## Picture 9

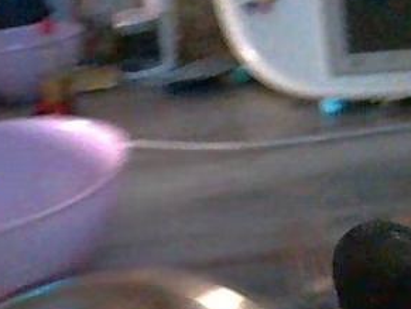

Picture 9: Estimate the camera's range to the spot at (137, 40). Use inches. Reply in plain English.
The spot at (137, 40) sits 24.9 in from the camera.

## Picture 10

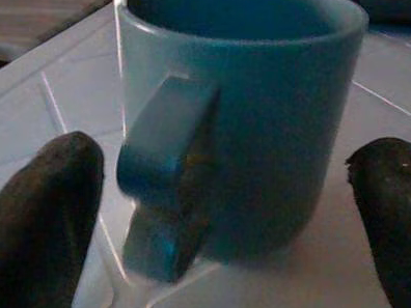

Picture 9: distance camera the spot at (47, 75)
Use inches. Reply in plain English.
The spot at (47, 75) is at a depth of 23.1 in.

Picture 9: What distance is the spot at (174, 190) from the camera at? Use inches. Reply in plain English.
The distance between the lens and the spot at (174, 190) is 15.1 in.

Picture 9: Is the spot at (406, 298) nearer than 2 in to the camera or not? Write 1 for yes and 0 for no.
0

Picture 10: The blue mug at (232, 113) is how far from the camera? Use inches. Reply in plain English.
The blue mug at (232, 113) appears at a camera distance of 3.8 in.

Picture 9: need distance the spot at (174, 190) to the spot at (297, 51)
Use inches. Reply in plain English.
The estimated distance from the spot at (297, 51) to the spot at (174, 190) is 6.9 in.

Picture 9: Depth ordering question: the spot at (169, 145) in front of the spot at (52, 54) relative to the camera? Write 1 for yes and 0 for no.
1

